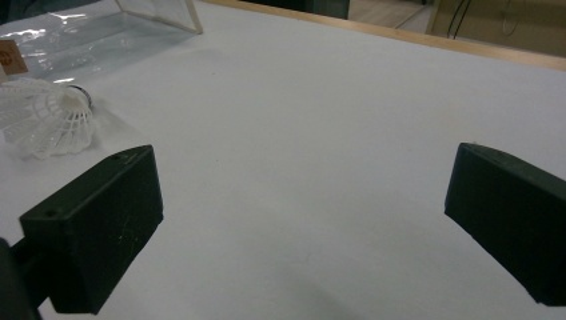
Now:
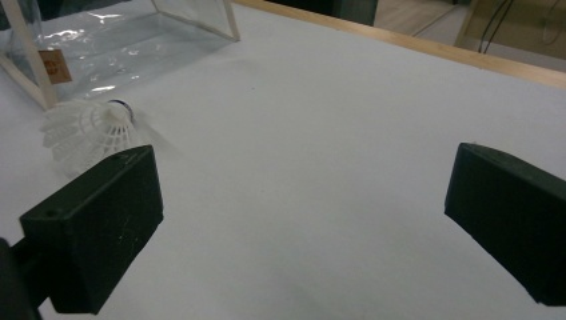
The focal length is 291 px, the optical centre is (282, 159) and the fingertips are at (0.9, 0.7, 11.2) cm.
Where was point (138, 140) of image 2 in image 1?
[96, 125]
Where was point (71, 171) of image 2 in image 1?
[26, 154]
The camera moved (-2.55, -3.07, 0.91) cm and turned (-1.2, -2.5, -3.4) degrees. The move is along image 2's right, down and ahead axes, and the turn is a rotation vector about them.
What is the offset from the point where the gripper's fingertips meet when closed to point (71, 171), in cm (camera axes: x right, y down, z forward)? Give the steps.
In image 1: (26, 154)
Lens distortion: small
Without the rotation = (26, 154) rotated by (1.2, 2.5, 3.4) degrees = (48, 134)
Parallax in y = 134 - 171 = -37 px
Pixels from centre = 134 - 159 = -25 px
Depth = (focal length * move down - pixels from centre * move ahead) / parallax = (291 * (-3.07) - (-25) * 0.91) / (-37) = (-893.37 - (-22.75)) / (-37) = -870.62 / (-37) = 23.5 cm
Right of the camera: about -17.2 cm
Down from the camera: about 1.0 cm
Offset = (right, down, depth) - fingertips = (-17.2, 1.0, 23.5) - (0.9, 0.7, 11.2) = (-18.1, 0.3, 12.3) cm
If I closed now, would that point be between the fingertips? no
